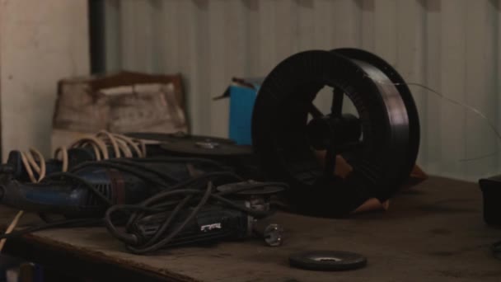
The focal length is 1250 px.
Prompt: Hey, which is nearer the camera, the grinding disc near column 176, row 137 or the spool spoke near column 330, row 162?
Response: The spool spoke.

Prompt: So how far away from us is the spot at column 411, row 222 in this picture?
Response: About 213.9 centimeters.

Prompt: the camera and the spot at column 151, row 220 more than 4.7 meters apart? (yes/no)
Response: No.

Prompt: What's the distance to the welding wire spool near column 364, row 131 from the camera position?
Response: About 210.8 centimeters.

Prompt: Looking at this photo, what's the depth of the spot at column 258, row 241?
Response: About 199.8 centimeters.

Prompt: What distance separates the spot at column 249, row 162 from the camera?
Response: About 232.0 centimeters.

